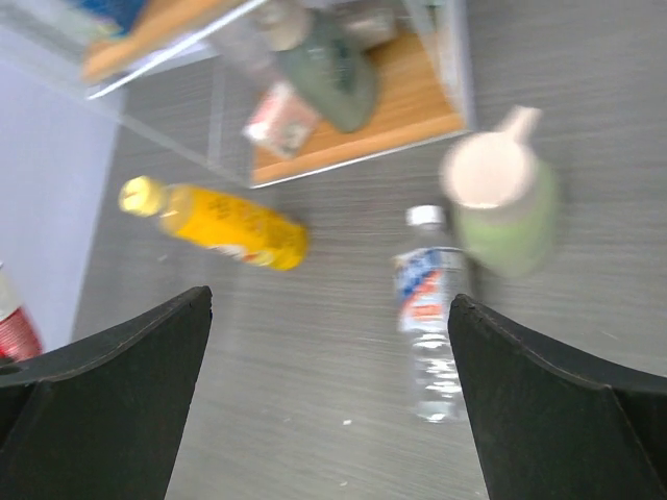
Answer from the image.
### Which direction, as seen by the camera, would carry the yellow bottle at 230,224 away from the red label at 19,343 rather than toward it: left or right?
right

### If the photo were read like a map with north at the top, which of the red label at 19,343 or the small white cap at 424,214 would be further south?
the red label

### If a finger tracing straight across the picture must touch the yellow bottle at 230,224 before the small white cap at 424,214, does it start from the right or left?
left

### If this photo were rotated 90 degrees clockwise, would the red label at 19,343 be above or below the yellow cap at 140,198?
above

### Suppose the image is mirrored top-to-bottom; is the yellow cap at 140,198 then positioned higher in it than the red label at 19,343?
no

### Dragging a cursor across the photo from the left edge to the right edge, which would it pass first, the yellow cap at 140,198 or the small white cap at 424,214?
the yellow cap

